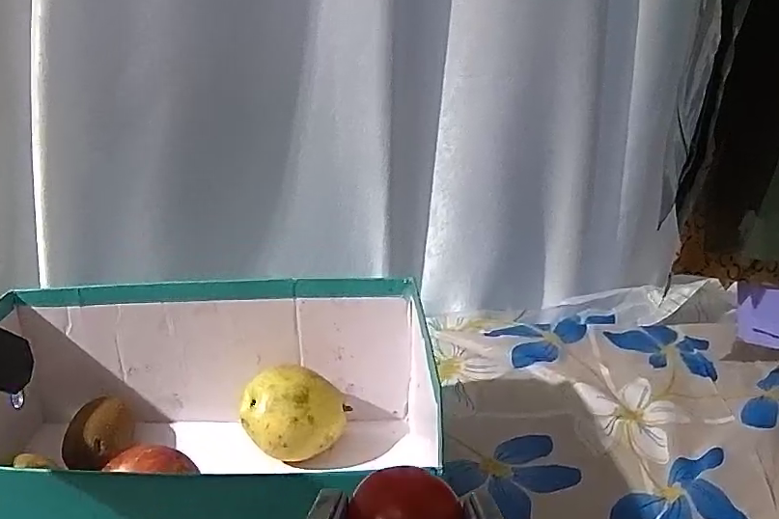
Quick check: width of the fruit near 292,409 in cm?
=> 6.6
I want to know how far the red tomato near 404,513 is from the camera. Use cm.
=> 12.5
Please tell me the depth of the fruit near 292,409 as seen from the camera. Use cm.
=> 43.9
